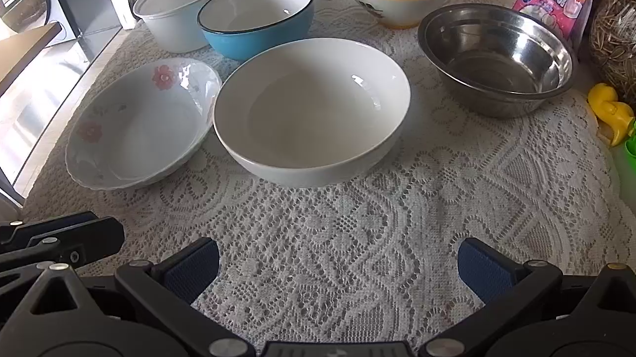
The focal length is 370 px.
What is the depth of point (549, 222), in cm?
26.8
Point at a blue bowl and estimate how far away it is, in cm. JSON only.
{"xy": [253, 17], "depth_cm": 45.4}
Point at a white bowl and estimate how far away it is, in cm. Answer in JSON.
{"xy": [311, 113], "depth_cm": 35.8}
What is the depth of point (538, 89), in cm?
35.9
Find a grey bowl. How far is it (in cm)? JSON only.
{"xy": [500, 62], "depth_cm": 39.2}
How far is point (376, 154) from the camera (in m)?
0.267
